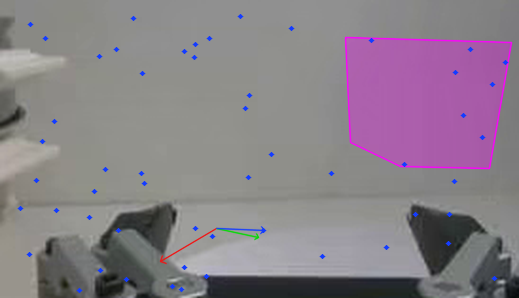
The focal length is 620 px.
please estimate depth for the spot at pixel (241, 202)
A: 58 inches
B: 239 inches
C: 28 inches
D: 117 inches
C: 28 inches

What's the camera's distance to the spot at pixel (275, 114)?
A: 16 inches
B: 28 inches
B: 28 inches

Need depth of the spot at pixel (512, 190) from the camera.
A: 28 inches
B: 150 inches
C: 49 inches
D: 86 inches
A: 28 inches

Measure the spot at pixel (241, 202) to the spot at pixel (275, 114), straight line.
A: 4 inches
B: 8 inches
A: 4 inches

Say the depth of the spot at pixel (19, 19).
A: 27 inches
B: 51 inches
A: 27 inches

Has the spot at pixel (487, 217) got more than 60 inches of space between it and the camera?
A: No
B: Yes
A: No

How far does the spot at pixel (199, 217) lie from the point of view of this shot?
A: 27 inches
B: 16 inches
A: 27 inches

